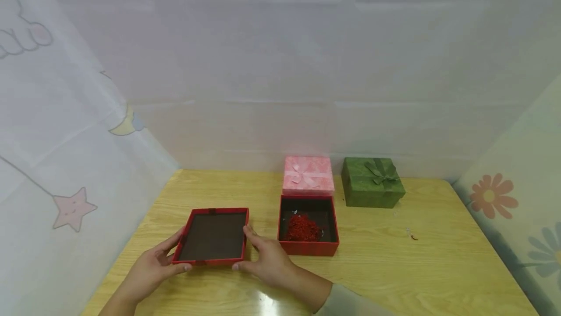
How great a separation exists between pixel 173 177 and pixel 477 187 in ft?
3.332

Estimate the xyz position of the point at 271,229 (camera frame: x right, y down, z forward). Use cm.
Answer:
(-4.5, 22.9, 59.8)

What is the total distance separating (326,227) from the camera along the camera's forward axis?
23.61 inches

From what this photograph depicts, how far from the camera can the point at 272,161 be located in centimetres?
71.6

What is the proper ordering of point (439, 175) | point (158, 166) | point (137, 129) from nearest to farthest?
1. point (137, 129)
2. point (158, 166)
3. point (439, 175)

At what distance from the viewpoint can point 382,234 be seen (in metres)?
0.585

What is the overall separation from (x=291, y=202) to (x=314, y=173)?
126 mm

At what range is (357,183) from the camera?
598 millimetres

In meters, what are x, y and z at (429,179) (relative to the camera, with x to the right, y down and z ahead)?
(0.496, 0.083, 0.725)

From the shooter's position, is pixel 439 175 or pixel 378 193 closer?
pixel 378 193

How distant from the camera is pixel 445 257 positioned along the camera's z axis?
538 millimetres

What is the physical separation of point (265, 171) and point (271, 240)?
1.117 feet

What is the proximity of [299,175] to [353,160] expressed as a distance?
0.189m

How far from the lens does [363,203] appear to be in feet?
2.051

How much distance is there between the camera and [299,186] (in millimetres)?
591

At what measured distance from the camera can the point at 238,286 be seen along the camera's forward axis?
19.42 inches

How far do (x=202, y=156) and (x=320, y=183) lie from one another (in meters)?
0.403

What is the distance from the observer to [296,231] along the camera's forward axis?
538 mm

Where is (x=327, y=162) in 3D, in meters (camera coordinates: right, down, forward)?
(0.131, 0.018, 0.670)

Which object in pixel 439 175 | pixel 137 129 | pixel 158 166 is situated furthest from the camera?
pixel 439 175

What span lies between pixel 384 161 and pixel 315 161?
0.221 metres

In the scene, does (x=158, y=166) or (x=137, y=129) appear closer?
(x=137, y=129)
